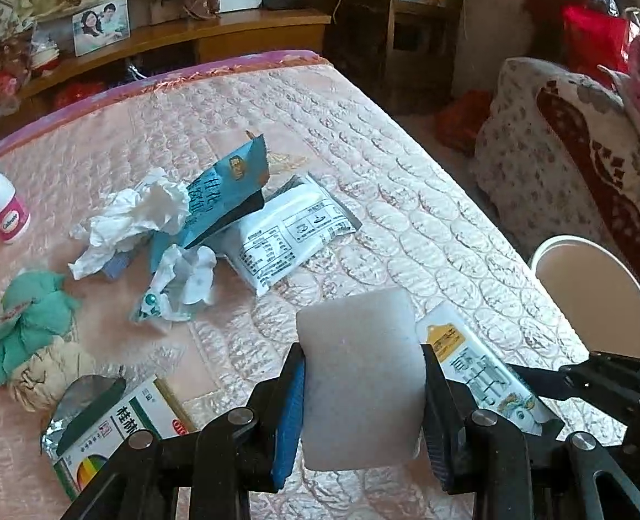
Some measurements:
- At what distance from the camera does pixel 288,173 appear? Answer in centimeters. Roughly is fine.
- 34 centimeters
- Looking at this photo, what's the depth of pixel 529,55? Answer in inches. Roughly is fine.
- 48 inches
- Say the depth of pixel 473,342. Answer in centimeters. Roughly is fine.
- 18 centimeters
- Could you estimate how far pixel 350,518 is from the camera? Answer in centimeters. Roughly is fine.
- 15 centimeters
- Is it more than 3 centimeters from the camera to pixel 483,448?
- yes
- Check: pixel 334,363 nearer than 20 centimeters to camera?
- yes
